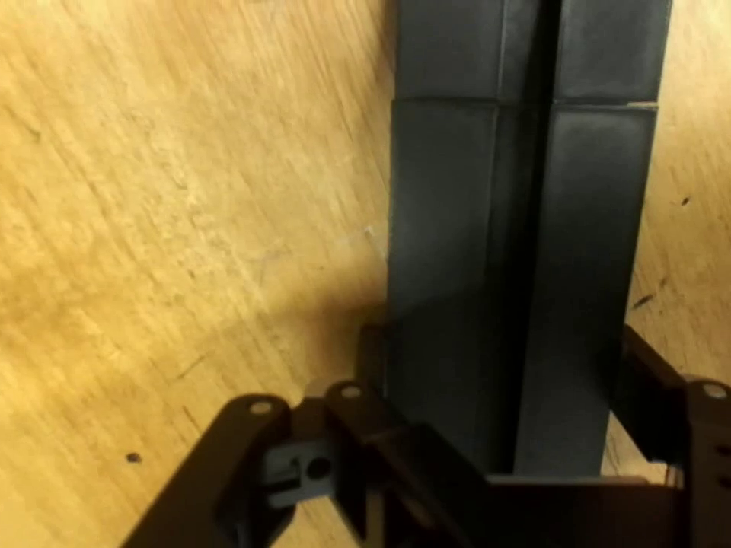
Does the gap between the lens and the grooved matte black bar at x=581, y=229 exceed 200 mm? -> no
Depth-wise, the matching black bar at x=451, y=49 or the spot at pixel x=49, y=97: which comes first? -> matching black bar at x=451, y=49
If I'm looking through this camera, how far away is the spot at pixel x=232, y=49, in mm? Leave out the unit. -> 145
